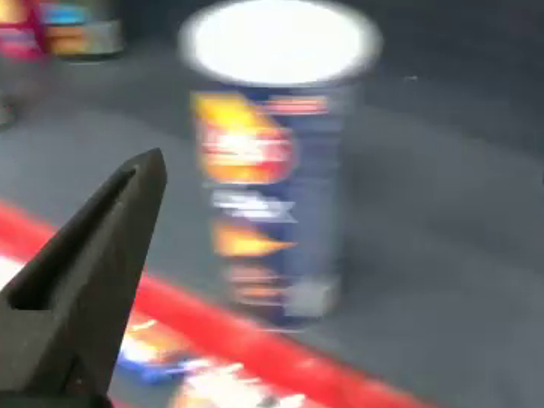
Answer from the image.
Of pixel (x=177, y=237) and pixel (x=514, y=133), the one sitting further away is pixel (x=514, y=133).
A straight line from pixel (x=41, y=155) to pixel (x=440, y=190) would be 37.4 cm long.
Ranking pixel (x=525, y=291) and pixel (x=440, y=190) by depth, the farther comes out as pixel (x=440, y=190).
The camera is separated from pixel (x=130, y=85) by 57.0 cm.
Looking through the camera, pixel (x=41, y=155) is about 48.4 cm away.
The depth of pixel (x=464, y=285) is 37.5 cm.
